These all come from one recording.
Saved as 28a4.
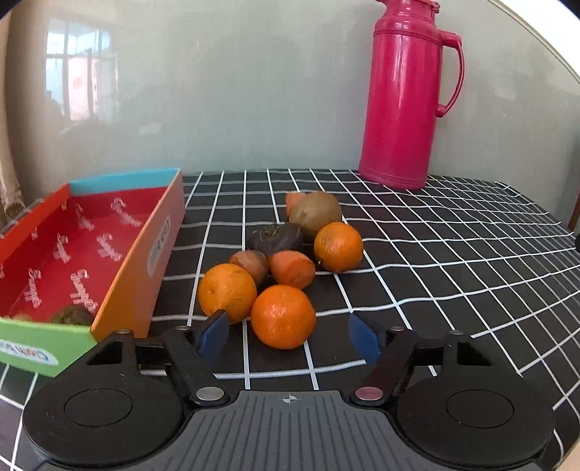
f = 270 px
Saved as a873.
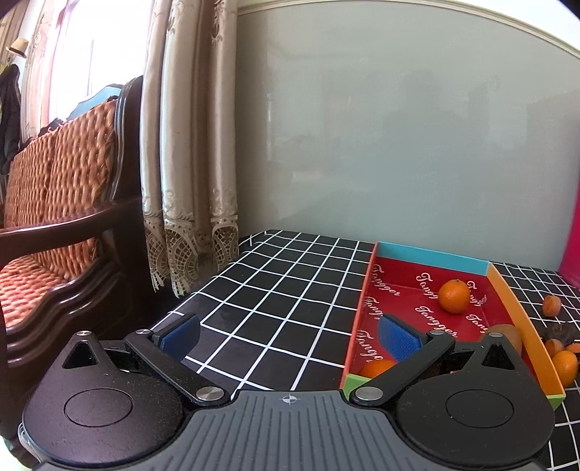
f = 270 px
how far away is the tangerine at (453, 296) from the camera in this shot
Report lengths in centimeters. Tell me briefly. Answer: It's about 27.2 cm away.
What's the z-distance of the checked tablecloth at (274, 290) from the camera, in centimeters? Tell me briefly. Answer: 33.8 cm.
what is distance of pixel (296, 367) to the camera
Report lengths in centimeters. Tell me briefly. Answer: Somewhere near 21.5 cm.
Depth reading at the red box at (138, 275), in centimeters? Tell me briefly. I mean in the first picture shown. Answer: Its depth is about 15.4 cm.
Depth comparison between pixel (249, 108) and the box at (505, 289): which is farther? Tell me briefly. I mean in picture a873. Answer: Pixel (249, 108), it's more distant.
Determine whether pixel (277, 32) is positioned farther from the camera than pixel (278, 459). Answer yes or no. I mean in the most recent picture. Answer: Yes
